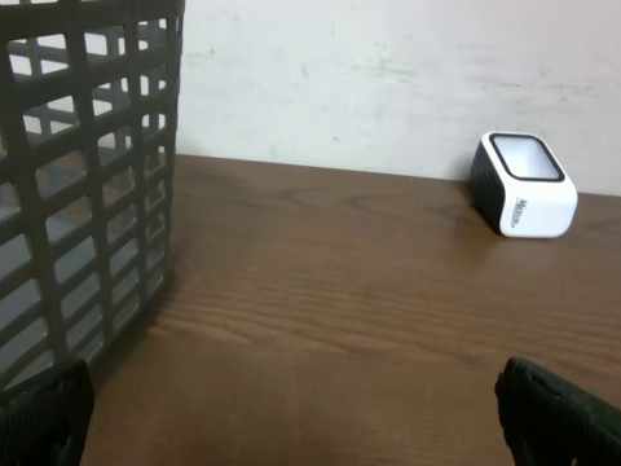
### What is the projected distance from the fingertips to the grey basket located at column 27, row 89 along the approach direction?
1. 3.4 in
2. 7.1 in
1.

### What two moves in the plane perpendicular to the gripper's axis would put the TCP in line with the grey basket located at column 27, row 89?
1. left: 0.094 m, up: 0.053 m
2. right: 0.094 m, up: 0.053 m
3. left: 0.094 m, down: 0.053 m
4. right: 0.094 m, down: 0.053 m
1.

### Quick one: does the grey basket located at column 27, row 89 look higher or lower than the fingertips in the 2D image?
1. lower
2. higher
2.

